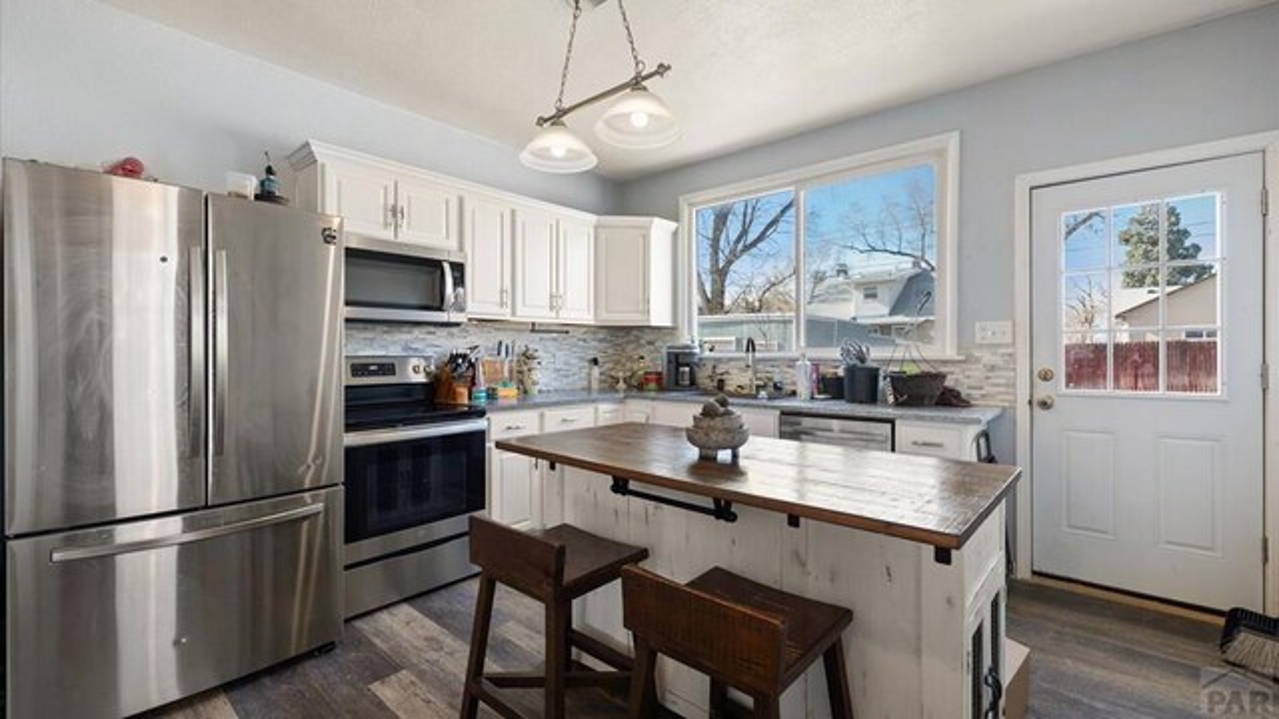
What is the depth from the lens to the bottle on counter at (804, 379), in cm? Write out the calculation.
Opposite edges: (804, 353), (804, 400)
Physical size across the view ~ 29.4 cm
Size in the image = 400 - 353 = 47 px
Focal length ~ 540 px
Distance = focal length * physical size / size in the image = 540 * 29.4 / 47 = 337.8 cm
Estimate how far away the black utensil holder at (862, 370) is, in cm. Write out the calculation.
Opposite edges: (859, 343), (861, 403)
Physical size across the view ~ 34.7 cm
Size in the image = sqrt((861 - 859)**2 + (403 - 343)**2) = 60 px
Distance = focal length * physical size / size in the image = 540 * 34.7 / 60 = 312.3 cm
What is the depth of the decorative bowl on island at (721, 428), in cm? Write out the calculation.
Opposite edges: (698, 411), (737, 461)
Physical size across the view ~ 19.7 cm
Size in the image = sqrt((737 - 698)**2 + (461 - 411)**2) = 63 px
Distance = focal length * physical size / size in the image = 540 * 19.7 / 63 = 168.9 cm
